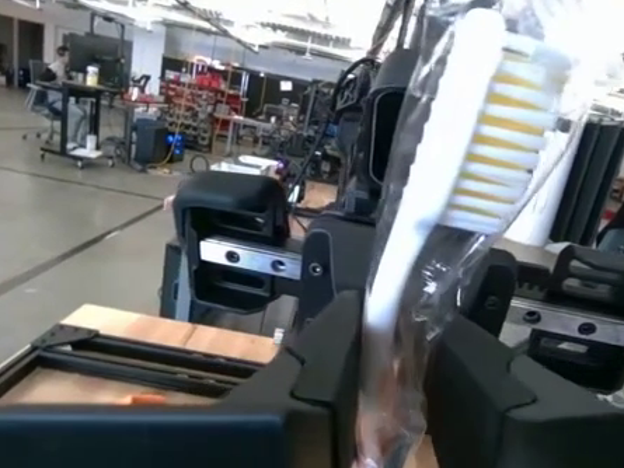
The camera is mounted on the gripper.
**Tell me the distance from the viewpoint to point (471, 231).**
8.0 centimeters

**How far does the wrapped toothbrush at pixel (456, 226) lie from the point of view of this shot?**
7.9 centimeters

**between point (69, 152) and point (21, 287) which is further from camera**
Point (69, 152)

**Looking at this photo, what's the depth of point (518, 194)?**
7.5 centimeters

